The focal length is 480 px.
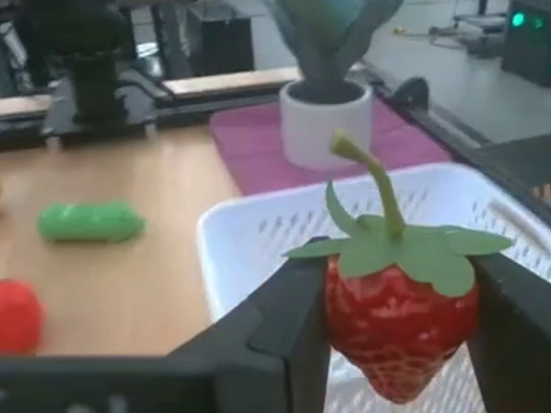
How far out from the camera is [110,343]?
0.34 meters

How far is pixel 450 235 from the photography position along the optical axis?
9.4 centimetres

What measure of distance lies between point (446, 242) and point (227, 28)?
242.8cm

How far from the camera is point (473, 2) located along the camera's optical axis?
3.95 metres

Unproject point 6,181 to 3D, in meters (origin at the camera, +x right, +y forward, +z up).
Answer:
(-0.276, 0.542, 0.026)

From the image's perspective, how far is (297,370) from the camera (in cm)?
6.8

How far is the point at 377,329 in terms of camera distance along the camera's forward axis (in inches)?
3.29

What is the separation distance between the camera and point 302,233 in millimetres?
346

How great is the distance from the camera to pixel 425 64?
352.3 centimetres

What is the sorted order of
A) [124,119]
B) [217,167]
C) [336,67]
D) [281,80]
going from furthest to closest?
[281,80]
[124,119]
[217,167]
[336,67]

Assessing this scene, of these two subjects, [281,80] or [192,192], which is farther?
[281,80]

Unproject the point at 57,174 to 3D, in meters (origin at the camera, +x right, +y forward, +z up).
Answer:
(-0.231, 0.552, 0.035)

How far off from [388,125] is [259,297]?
531mm

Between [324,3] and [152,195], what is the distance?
25.1cm

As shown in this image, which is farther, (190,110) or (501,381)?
(190,110)

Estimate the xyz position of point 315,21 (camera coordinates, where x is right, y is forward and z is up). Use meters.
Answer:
(0.038, 0.444, 0.173)

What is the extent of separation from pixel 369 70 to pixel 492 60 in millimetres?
3388

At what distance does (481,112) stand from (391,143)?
250.3 centimetres

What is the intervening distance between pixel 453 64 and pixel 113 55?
3.44 metres

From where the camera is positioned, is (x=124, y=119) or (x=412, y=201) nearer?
(x=412, y=201)

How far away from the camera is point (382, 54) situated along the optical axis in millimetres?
3764

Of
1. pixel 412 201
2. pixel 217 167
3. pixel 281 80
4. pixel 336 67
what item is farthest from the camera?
pixel 281 80

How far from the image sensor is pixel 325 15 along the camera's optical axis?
44.0cm
